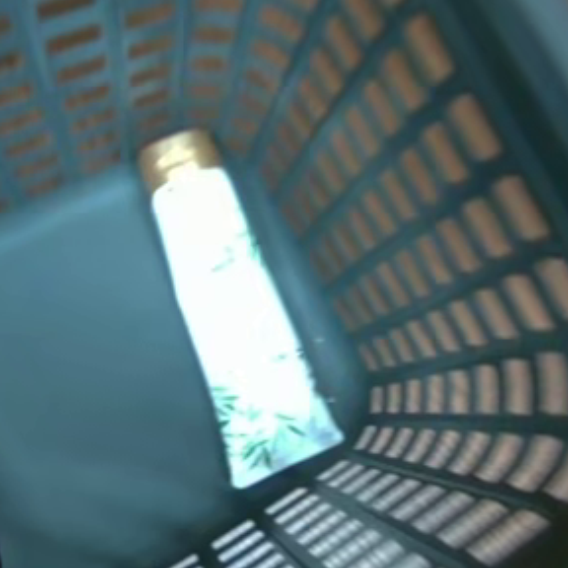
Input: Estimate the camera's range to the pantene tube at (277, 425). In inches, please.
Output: Around 15.2 inches
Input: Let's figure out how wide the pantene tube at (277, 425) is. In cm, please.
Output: Around 5.7 centimeters
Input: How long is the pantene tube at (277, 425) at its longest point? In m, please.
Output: Around 0.211 meters
